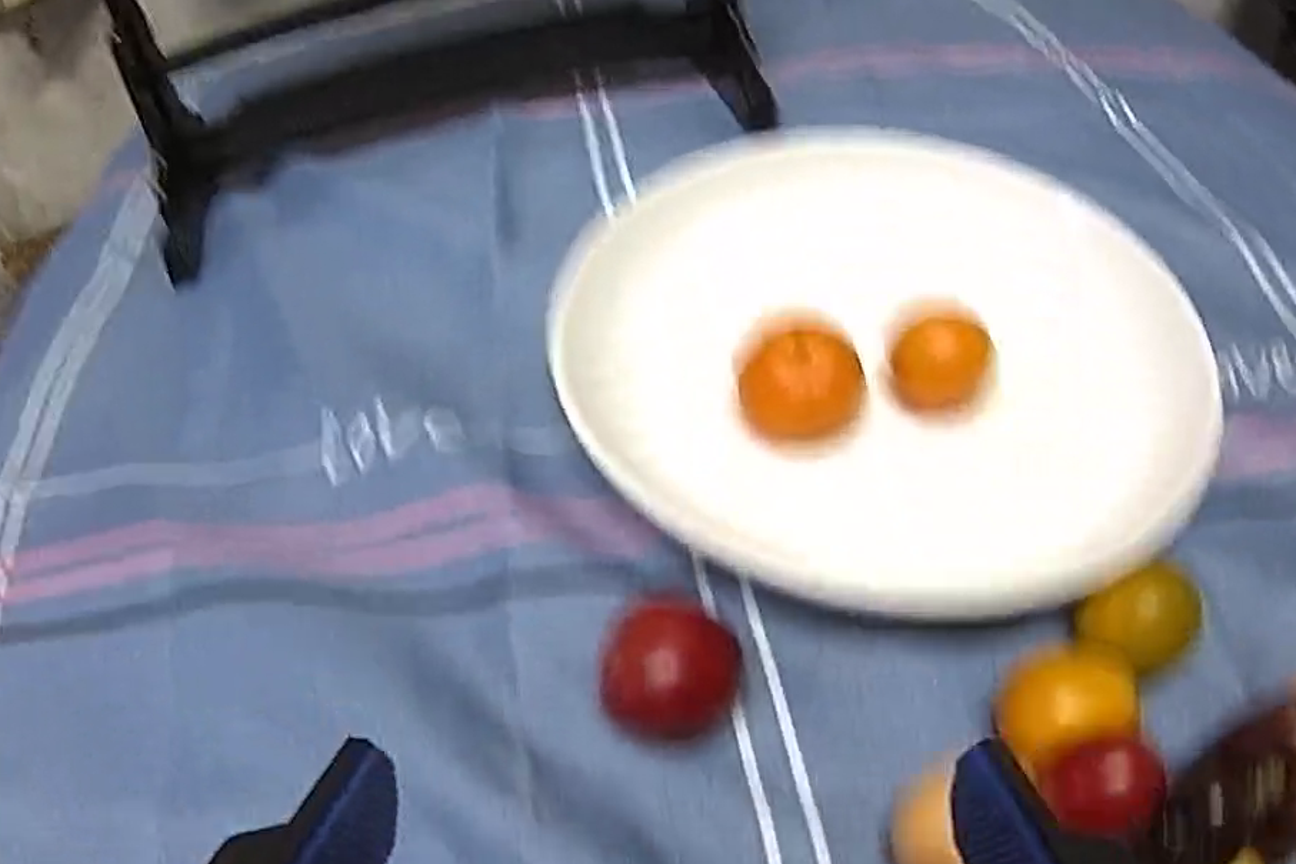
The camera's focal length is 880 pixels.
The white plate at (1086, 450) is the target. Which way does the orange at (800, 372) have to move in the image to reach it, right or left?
right
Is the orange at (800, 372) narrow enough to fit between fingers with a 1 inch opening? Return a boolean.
False
